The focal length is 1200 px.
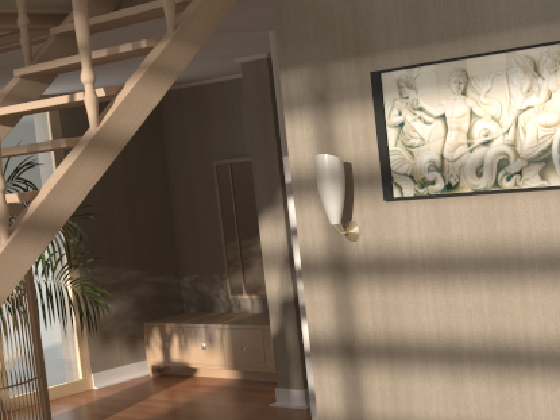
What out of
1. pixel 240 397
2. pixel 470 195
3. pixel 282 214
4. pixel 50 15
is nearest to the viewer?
pixel 470 195

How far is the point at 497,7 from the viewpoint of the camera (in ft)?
13.6

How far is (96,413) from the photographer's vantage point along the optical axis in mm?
8678

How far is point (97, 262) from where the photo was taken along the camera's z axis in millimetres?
9815

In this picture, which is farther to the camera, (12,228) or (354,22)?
(354,22)

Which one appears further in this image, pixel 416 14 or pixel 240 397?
pixel 240 397

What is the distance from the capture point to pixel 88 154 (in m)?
4.14

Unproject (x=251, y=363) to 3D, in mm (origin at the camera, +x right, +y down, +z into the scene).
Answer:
(-218, 1181, 9149)

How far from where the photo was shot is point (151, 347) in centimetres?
994

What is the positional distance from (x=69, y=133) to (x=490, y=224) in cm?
599

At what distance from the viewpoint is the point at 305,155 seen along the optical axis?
4.81 metres

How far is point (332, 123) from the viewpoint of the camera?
4.69 meters

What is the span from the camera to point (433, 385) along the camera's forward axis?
14.8ft

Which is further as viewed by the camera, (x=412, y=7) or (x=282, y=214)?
(x=282, y=214)

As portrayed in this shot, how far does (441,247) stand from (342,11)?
3.23 ft

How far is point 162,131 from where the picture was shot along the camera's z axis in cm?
1040

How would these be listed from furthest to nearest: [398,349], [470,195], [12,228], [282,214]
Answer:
[282,214] → [398,349] → [470,195] → [12,228]

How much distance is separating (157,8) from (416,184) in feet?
4.05

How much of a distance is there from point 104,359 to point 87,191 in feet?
19.3

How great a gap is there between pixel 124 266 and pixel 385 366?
564 centimetres

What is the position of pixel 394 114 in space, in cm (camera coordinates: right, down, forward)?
(43, -36, 447)

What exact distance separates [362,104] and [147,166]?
5.86 meters

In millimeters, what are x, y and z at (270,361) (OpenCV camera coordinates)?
(-72, 1142, 9006)
